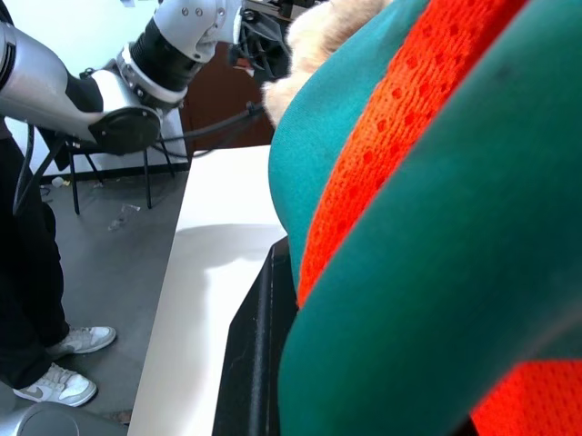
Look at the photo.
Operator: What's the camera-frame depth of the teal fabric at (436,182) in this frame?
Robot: approximately 4.9 cm
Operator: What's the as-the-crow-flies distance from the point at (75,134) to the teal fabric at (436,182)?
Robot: approximately 34.4 cm
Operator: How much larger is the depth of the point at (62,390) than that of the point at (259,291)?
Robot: approximately 84.0 cm
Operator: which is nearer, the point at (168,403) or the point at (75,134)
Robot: the point at (168,403)
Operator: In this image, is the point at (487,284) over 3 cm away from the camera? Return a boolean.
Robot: true
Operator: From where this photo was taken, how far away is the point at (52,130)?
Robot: approximately 31.5 cm
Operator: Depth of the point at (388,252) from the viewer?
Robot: approximately 5.1 cm
